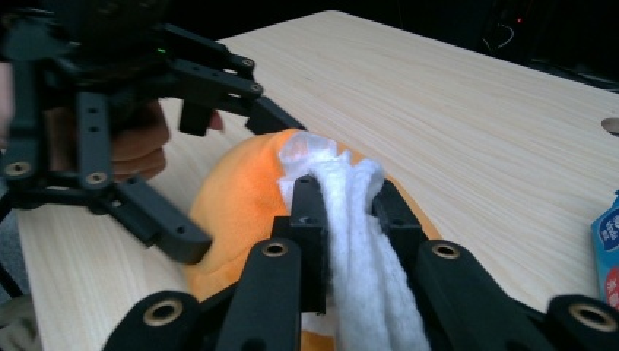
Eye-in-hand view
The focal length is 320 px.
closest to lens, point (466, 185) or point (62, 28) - point (62, 28)
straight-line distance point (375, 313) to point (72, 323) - 217 mm
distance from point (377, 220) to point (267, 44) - 521 mm
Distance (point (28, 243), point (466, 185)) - 360 mm
